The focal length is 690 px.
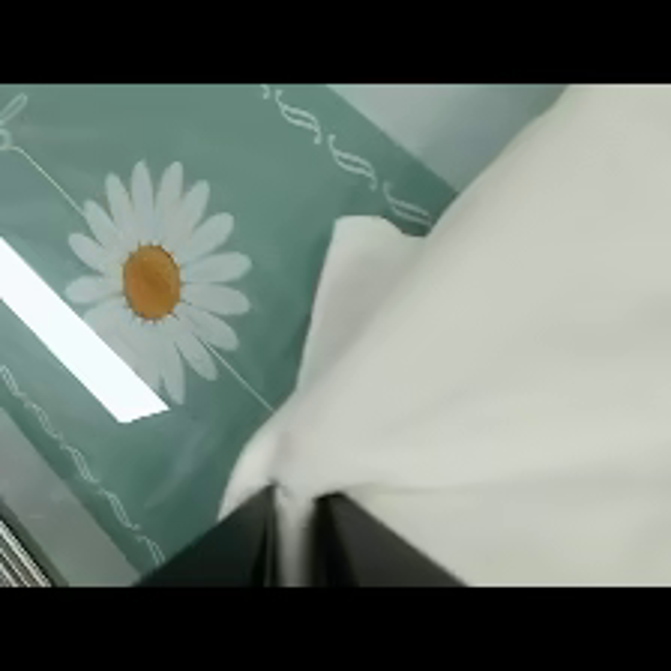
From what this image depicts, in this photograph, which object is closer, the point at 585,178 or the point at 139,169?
the point at 585,178

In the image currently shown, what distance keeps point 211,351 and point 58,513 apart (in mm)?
159

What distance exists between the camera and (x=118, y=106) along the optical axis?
36.7cm

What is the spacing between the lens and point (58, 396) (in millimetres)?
416

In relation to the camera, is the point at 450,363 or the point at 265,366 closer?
the point at 450,363

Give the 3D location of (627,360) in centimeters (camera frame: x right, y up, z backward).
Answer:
(11.9, 0.4, -24.4)

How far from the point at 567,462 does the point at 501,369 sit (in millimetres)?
42

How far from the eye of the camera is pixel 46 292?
406 mm

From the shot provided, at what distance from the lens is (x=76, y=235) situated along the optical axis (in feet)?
1.277

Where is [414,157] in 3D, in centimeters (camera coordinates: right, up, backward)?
(5.4, 9.4, -29.8)

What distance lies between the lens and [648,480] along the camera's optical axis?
9.76 inches

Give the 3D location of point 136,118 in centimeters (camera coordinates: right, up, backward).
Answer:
(-8.2, 13.4, -36.2)

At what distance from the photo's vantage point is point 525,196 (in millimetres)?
241

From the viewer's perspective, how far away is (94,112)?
1.227ft

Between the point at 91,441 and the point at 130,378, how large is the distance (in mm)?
53

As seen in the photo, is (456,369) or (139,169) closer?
(456,369)

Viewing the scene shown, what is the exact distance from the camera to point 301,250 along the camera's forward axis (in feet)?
1.072

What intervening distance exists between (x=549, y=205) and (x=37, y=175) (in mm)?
289

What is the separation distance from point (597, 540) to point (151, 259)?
9.95 inches

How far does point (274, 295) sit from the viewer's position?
336 mm
